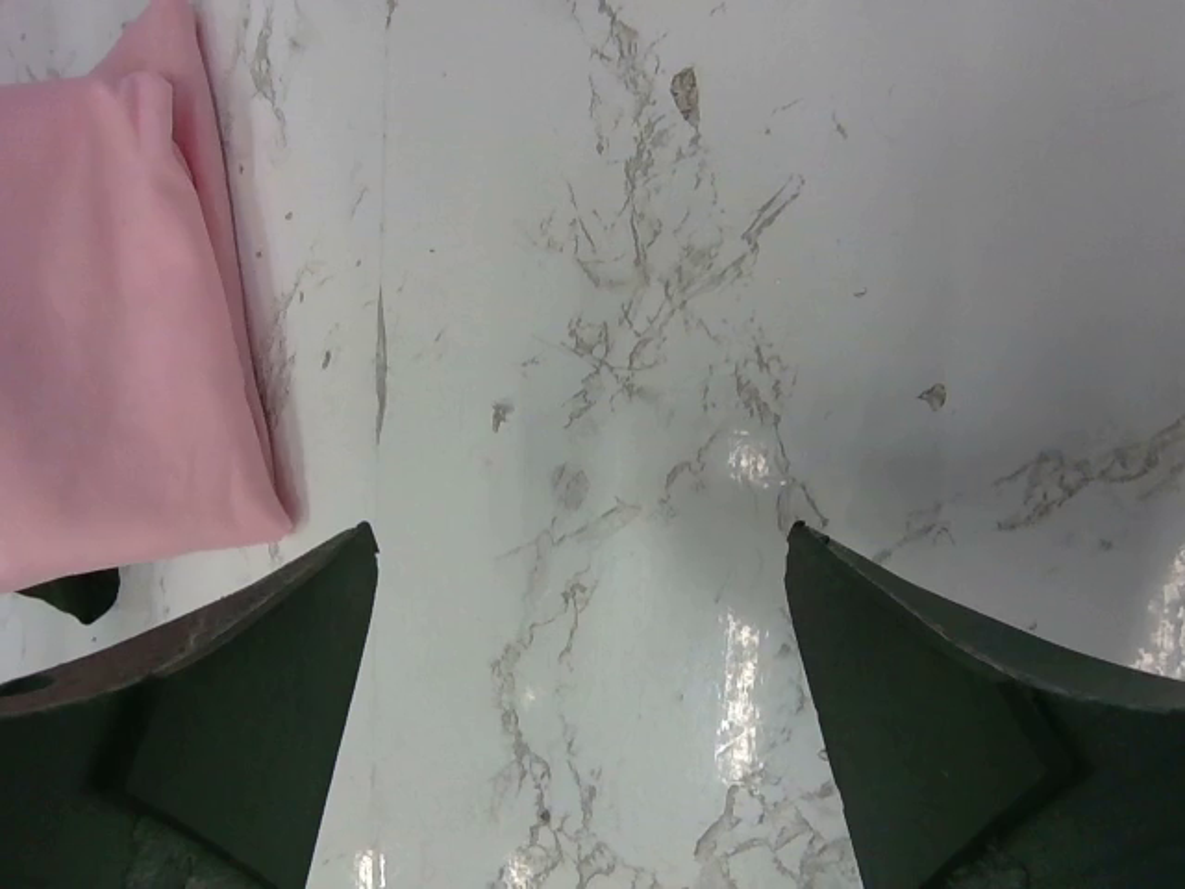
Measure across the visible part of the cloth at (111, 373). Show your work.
True size ≈ 18.9 cm
Edges: (58, 82), (146, 559)
Size in the image = √((146 − 58)² + (559 − 82)²) = 485 px
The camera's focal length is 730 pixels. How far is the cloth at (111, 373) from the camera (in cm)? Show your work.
Distance = focal length × true size ÷ size in the image = 730 × 18.9 ÷ 485 = 28.4 cm
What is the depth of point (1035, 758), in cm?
6.7
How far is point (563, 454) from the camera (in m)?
0.205
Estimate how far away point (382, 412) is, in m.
0.246
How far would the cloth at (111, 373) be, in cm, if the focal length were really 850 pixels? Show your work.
Distance = focal length × true size ÷ size in the image = 850 × 18.9 ÷ 485 = 33.1 cm
